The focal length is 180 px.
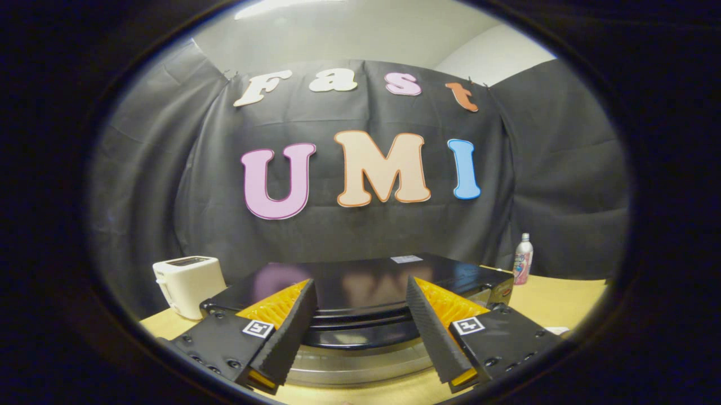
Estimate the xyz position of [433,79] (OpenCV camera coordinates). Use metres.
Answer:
(0.418, -0.899, 0.762)

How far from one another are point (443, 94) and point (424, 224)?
831 mm

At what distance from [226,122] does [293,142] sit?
415 millimetres

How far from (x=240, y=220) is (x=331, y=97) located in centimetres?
69.6

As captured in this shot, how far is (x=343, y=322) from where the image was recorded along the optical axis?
0.396 feet

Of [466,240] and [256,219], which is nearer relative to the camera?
[256,219]

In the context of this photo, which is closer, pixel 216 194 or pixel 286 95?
pixel 216 194

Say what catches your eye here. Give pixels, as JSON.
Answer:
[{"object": "toaster oven", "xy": [360, 282]}]

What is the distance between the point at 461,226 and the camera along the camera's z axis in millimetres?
694

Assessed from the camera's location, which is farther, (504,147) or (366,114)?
(504,147)

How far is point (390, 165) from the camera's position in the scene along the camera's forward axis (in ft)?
2.151

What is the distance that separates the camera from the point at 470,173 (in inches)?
28.09

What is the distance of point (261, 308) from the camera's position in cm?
8.7

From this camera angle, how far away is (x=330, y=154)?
63.3 cm

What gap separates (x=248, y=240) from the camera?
570 mm

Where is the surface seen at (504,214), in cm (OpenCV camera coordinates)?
(74.4, 2.7, 76.1)

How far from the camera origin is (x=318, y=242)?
60.4cm

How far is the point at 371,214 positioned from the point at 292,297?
0.531 meters
